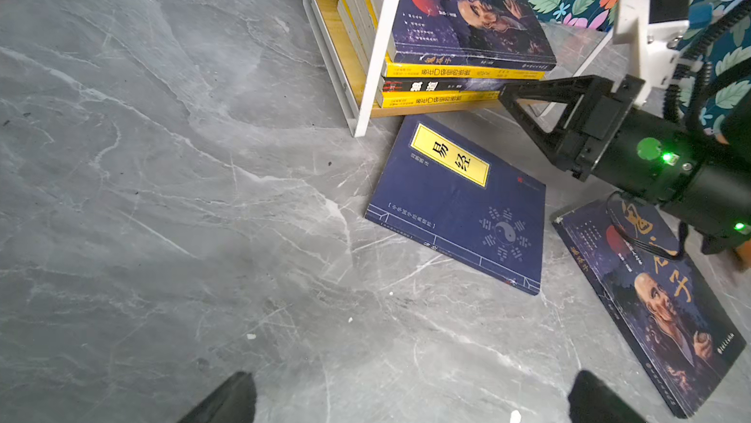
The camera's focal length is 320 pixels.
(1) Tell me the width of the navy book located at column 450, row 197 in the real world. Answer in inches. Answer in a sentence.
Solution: The real-world width of the navy book located at column 450, row 197 is close to 7.2 in.
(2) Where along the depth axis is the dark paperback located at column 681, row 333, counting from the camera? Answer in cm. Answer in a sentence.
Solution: The camera is separated from the dark paperback located at column 681, row 333 by 34.7 cm.
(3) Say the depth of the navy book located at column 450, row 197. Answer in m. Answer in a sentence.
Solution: The range from the camera to the navy book located at column 450, row 197 is 0.334 m.
